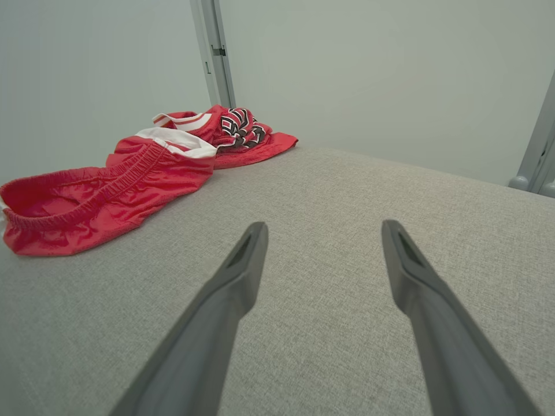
**Is point x=415, y=62 set back farther from the camera than point x=393, y=158? True or false?**
False.

**Can you measure point x=154, y=248 to point x=304, y=248? I need it in cm.**
16.2 centimeters or so.

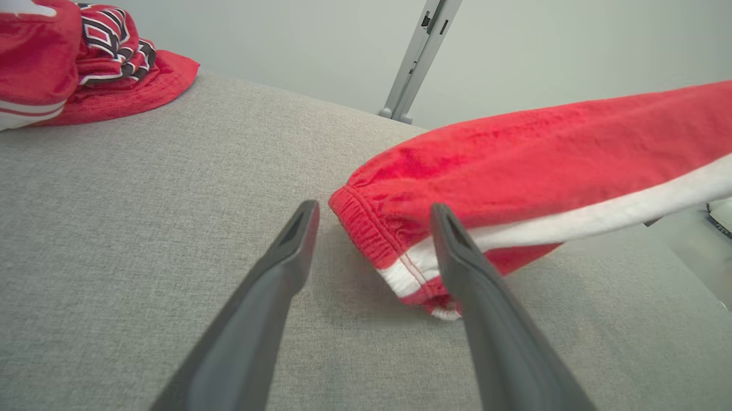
**Is point x=477, y=81 set back farther from the camera than point x=156, y=53? True or false?**
True.

**Can you measure point x=135, y=114 to point x=64, y=266? I need it in cm.**
16.1 centimeters or so.

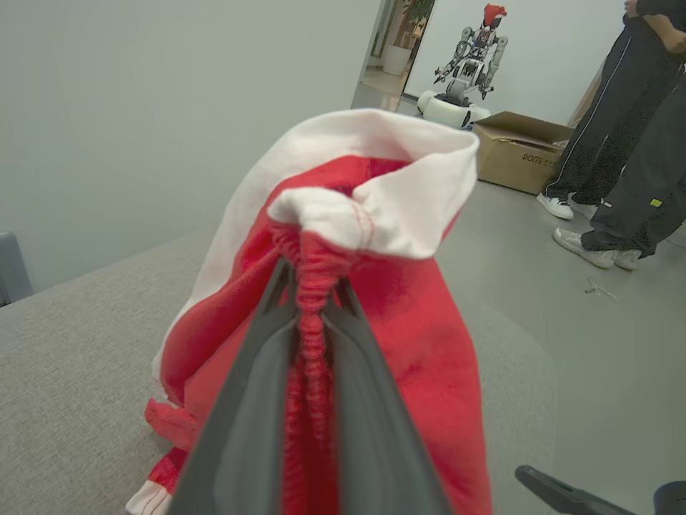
**Is point x=153, y=318 set back farther from the camera than point x=542, y=274? True or false?**
False.

**Can you measure point x=153, y=318 to point x=464, y=106? I need it in cm.**
337.5 centimeters or so.

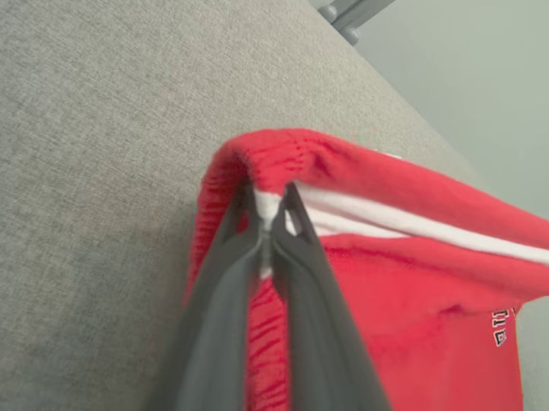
**Is point x=411, y=43 set back farther from the camera than point x=489, y=171? True or false?**
False.

**Can you measure point x=24, y=175 to point x=289, y=101? I need it in cm.**
16.6 centimeters or so.

